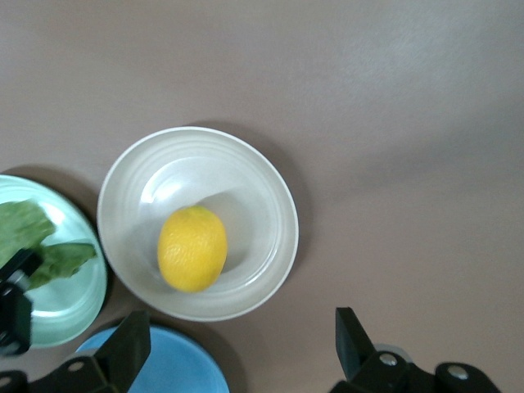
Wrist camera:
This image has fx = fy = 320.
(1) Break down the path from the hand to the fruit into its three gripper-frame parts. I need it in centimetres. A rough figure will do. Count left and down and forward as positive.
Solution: [5, 0, 11]
